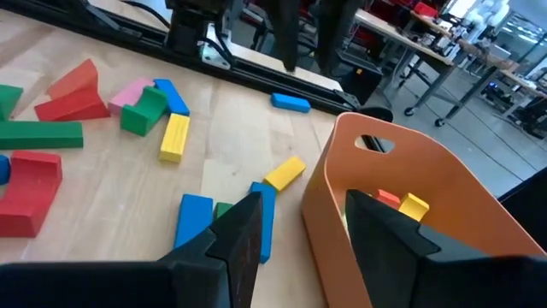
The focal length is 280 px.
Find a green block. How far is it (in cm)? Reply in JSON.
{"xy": [139, 116], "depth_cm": 30.2}
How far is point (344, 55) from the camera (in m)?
2.157
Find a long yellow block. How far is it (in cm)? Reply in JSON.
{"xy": [172, 150], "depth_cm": 30.0}
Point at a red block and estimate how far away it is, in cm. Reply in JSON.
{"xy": [37, 172], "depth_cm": 21.8}
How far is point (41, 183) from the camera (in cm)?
21.9
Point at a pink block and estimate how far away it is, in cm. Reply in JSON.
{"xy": [128, 97], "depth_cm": 33.1}
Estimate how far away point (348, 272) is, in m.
0.230
